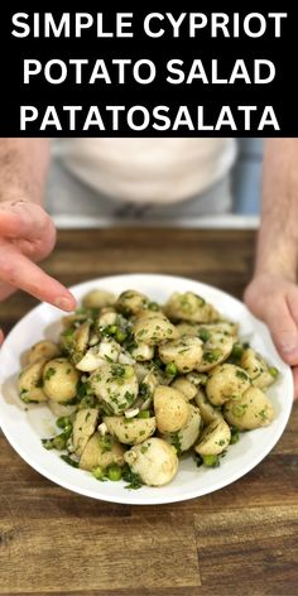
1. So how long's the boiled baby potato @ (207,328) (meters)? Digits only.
0.057
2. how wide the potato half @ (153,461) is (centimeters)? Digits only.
4.4
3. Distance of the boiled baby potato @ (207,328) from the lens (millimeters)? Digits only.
953
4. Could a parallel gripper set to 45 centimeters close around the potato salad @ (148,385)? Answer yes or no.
Yes.
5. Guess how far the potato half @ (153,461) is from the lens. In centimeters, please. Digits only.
83.3
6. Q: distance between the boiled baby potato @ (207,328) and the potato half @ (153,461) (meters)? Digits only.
0.169
